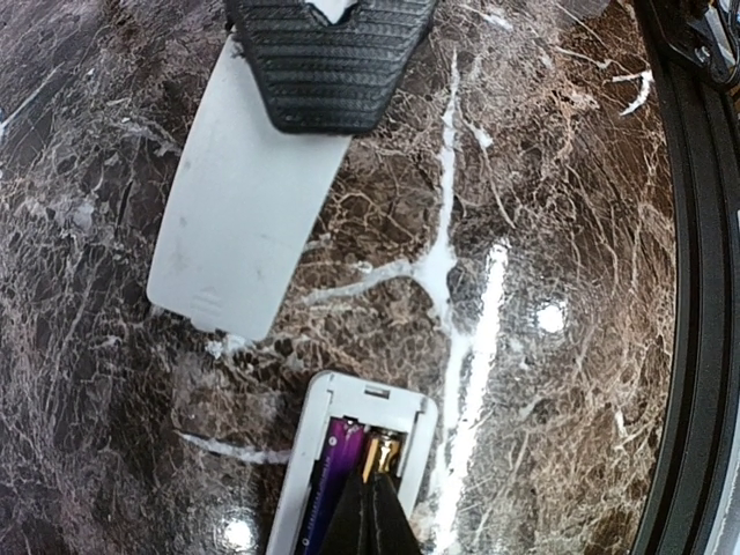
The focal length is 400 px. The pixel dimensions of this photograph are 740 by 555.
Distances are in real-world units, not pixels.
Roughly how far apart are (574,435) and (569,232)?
75 mm

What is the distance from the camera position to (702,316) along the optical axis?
0.437ft

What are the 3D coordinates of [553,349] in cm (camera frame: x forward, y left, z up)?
(12.6, -6.8, -2.5)

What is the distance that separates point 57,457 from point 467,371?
152 mm

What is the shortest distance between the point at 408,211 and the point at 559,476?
10.9 centimetres

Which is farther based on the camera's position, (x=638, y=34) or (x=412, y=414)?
(x=638, y=34)

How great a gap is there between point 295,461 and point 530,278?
9.8cm

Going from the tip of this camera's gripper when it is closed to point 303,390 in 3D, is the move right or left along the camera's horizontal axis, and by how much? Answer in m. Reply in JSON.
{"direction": "left", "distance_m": 0.020}

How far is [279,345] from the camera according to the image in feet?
0.399

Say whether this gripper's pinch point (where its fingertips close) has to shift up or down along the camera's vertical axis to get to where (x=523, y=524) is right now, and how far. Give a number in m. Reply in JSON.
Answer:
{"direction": "down", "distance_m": 0.032}

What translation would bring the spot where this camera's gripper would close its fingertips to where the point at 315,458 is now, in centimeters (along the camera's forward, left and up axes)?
(0.4, 1.4, 0.7)

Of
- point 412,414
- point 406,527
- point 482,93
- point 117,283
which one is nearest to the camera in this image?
point 406,527

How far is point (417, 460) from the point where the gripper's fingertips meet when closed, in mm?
15

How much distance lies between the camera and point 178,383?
4.59 inches

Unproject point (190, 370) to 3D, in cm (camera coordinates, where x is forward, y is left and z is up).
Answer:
(11.8, 5.5, -3.0)

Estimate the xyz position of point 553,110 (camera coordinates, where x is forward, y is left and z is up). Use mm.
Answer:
(149, -84, 73)

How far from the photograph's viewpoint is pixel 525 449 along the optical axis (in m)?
0.119

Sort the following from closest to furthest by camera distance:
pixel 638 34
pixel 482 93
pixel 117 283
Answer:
pixel 117 283
pixel 482 93
pixel 638 34

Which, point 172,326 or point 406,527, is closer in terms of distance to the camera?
point 406,527

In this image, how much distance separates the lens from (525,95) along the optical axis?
0.149m

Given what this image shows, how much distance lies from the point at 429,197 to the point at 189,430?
0.113m

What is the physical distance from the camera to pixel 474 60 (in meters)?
0.151

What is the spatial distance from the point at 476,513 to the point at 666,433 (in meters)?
0.089

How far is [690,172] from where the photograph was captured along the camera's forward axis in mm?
149

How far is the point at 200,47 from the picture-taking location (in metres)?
0.145

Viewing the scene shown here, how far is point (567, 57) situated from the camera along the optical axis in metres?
0.158
